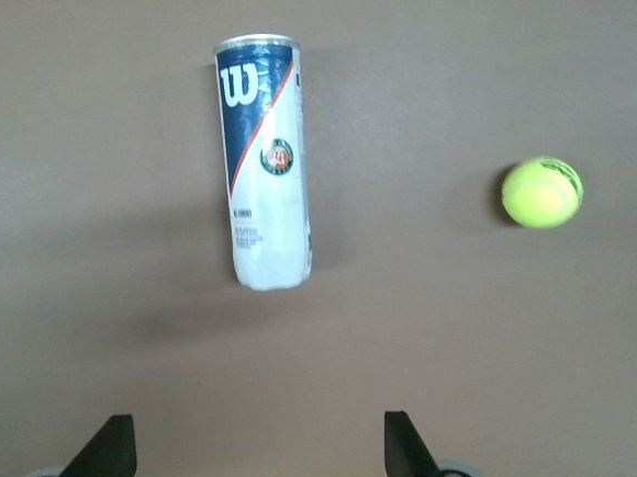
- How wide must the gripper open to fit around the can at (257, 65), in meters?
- Around 0.068 meters across.
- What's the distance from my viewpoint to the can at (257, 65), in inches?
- 13.1 inches.
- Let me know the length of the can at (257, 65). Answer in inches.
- It's 8.2 inches long.
